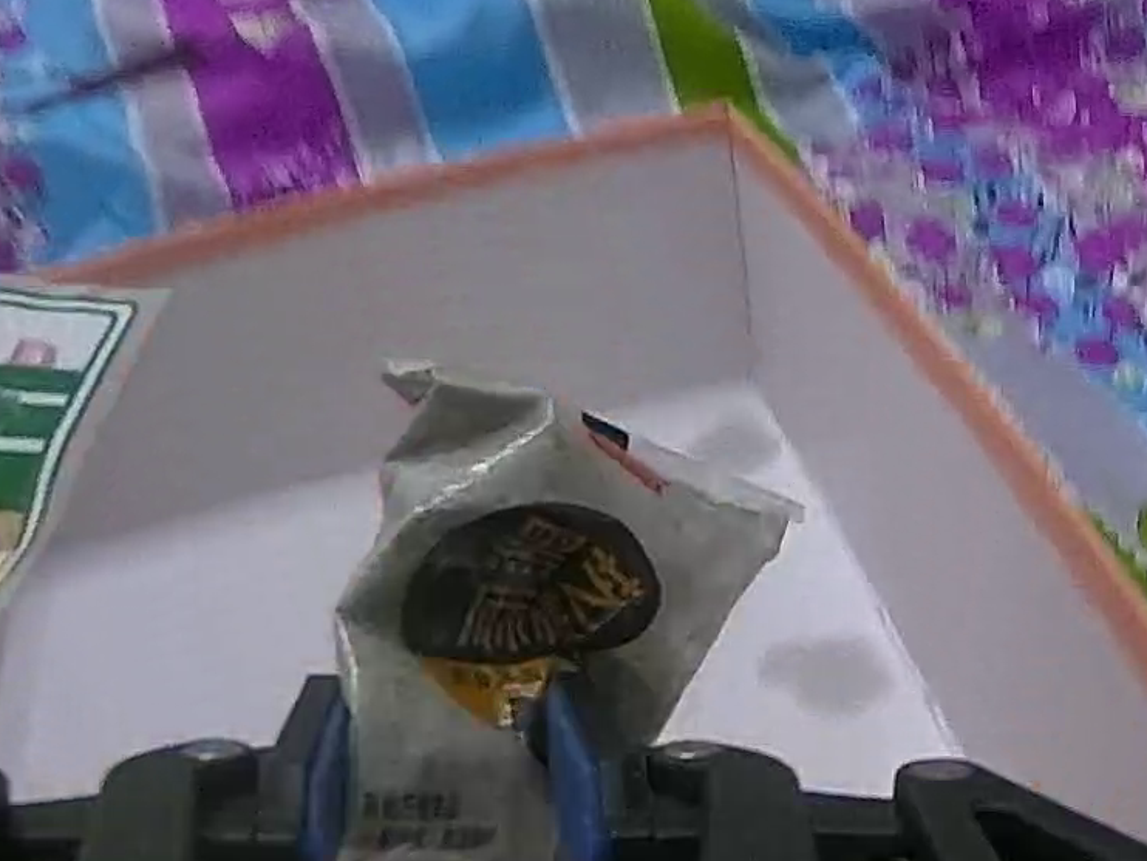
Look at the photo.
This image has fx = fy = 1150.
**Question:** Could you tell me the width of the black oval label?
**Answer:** 2.2 centimetres

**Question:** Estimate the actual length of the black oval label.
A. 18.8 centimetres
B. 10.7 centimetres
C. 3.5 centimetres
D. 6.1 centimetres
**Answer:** C

